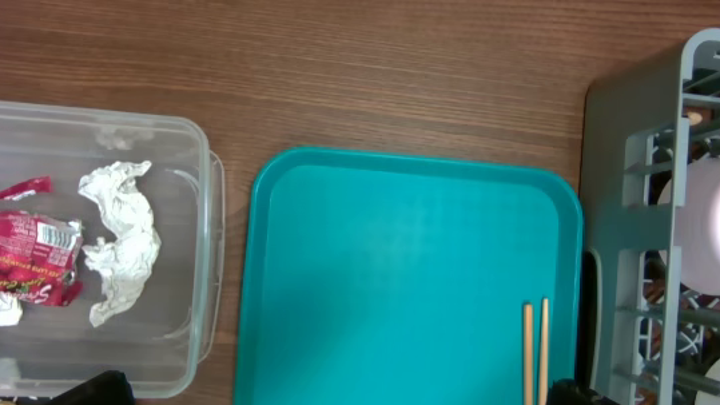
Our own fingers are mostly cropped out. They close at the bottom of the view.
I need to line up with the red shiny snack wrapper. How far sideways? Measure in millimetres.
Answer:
left 265 mm
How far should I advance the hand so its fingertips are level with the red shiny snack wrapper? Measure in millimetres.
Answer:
240 mm
